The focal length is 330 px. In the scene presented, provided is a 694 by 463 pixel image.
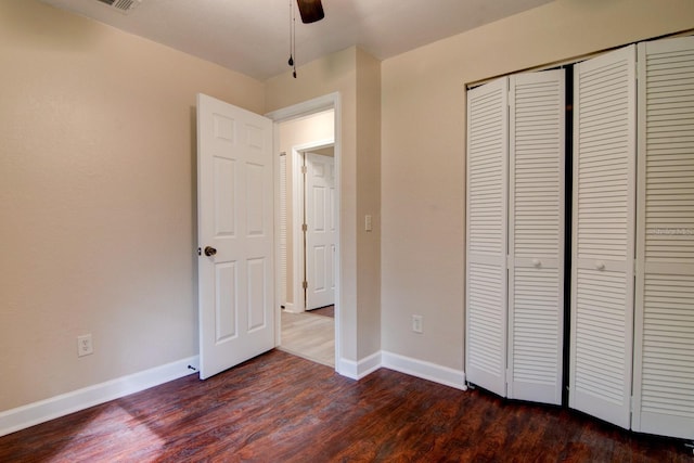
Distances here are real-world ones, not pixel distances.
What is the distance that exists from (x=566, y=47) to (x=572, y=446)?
2.16 meters

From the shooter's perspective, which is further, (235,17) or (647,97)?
(235,17)

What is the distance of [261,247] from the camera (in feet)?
9.31

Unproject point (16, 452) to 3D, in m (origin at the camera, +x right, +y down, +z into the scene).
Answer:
(-1.63, 1.09, 1.63)

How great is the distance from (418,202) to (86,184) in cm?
219

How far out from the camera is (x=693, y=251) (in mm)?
1605

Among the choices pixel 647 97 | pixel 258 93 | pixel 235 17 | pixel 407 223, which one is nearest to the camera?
pixel 647 97

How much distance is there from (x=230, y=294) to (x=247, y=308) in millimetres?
222

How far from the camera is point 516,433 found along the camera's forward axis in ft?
5.82

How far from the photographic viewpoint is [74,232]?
201 cm

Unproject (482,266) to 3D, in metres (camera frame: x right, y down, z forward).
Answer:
(0.89, 0.23, 2.19)

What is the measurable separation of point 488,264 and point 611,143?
92 centimetres

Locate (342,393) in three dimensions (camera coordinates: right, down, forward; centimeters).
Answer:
(-3, 108, 222)

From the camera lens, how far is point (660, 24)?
66.0 inches

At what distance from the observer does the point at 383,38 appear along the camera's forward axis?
7.59 feet

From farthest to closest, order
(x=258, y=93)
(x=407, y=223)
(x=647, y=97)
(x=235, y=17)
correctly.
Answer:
(x=258, y=93) → (x=407, y=223) → (x=235, y=17) → (x=647, y=97)

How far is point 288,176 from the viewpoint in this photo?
4.35 metres

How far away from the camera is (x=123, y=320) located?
2209 millimetres

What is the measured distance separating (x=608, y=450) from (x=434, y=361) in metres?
1.02

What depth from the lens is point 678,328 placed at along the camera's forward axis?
5.38ft

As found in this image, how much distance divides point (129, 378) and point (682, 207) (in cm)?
334

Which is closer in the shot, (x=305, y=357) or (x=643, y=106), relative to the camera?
(x=643, y=106)
